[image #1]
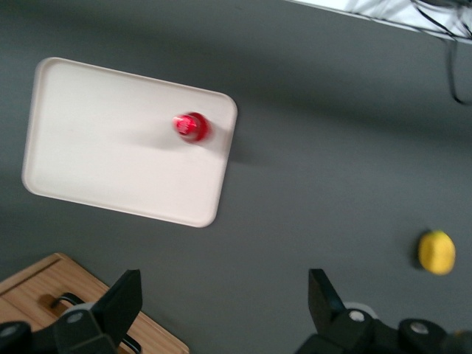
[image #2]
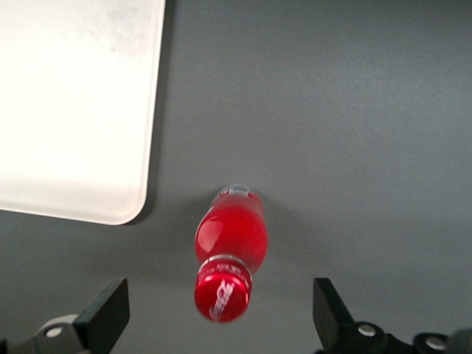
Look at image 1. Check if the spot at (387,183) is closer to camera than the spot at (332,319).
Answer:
Nope
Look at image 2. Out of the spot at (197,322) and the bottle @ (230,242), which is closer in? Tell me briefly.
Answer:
The bottle @ (230,242) is the nearer one.
